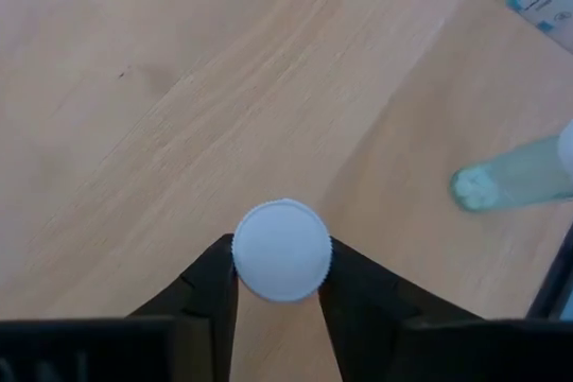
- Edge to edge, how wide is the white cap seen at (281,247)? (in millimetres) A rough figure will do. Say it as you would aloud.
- Twenty-six millimetres.
